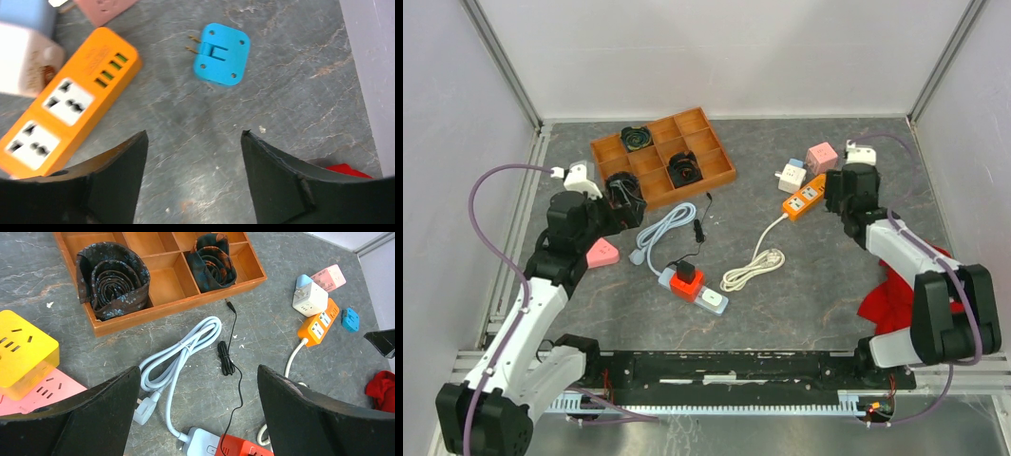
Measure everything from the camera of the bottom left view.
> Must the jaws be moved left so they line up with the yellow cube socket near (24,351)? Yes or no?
Yes
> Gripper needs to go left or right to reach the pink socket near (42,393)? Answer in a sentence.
The pink socket near (42,393) is positioned to the gripper's left.
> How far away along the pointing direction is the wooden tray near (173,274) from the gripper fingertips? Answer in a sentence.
The along-axis distance from the fingertips to the wooden tray near (173,274) works out to 10.3 inches.
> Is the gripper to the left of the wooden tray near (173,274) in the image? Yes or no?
No
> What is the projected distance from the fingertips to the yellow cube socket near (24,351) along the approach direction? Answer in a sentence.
The axial distance from the jaws to the yellow cube socket near (24,351) is 1.4 inches.
